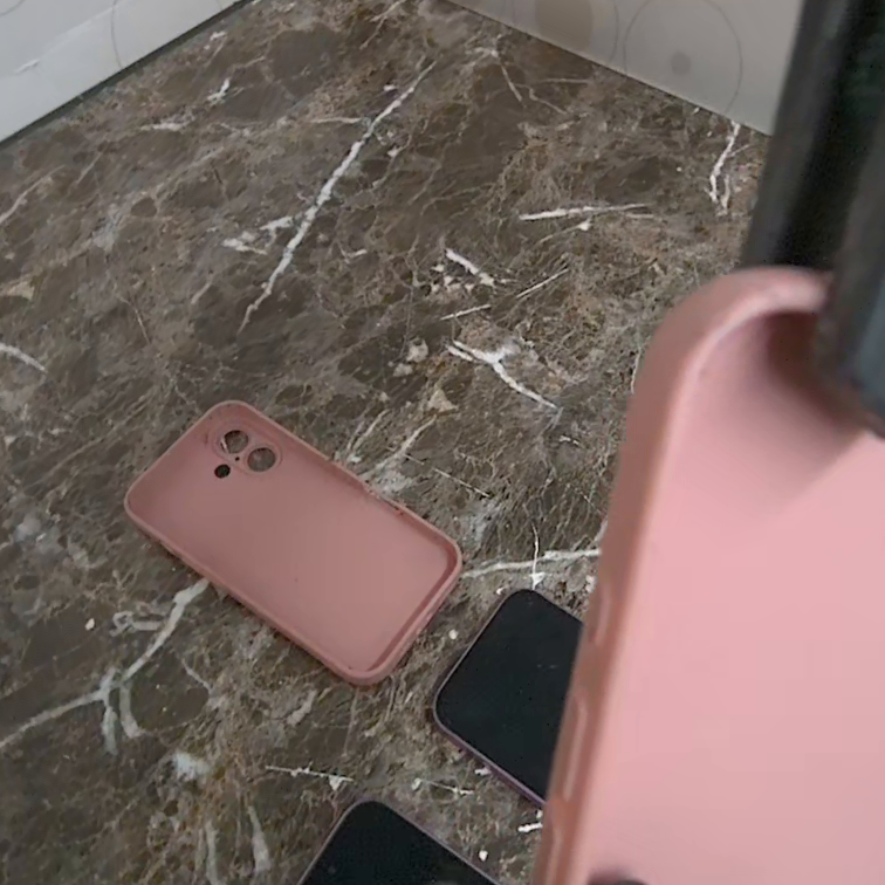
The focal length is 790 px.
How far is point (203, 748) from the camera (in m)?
0.314
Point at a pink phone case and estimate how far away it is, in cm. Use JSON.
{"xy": [343, 571], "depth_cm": 35.6}
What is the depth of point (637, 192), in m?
0.520
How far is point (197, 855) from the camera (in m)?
0.293
